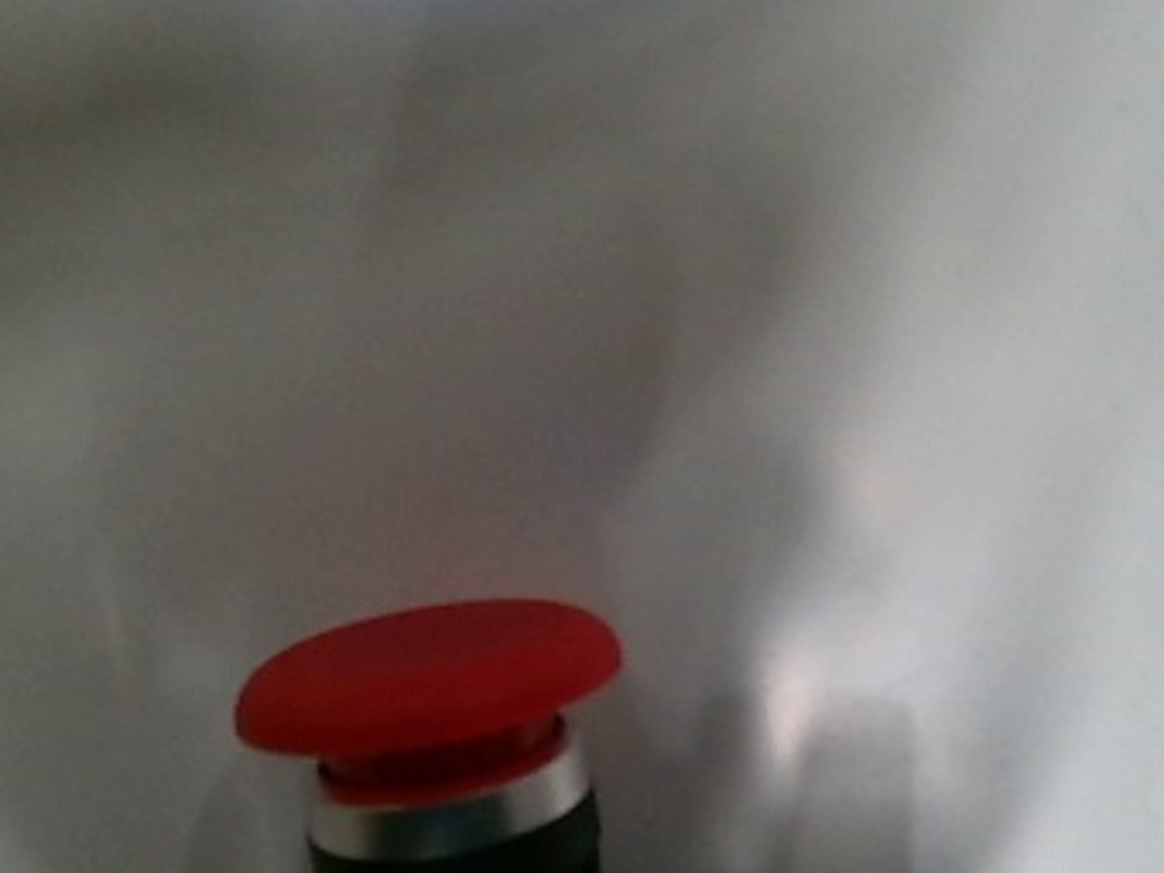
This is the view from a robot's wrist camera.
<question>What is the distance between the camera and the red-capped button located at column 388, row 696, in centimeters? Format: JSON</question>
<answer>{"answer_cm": 12.9}</answer>
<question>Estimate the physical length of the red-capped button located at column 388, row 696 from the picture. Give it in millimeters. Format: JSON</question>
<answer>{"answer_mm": 39}</answer>
